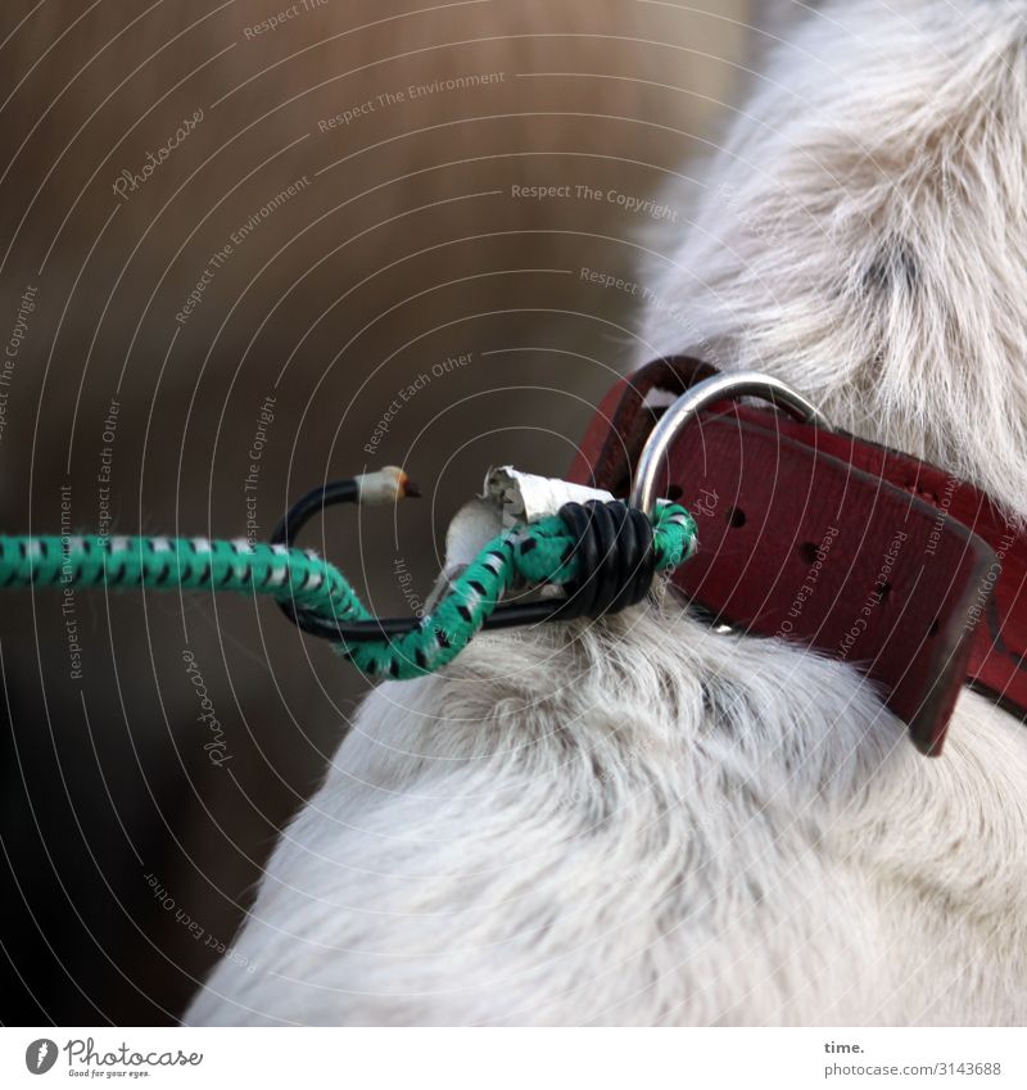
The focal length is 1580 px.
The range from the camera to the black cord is 25 cm.
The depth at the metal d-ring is 27 cm.
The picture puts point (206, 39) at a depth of 33 cm.
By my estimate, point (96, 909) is 32 cm from the camera.
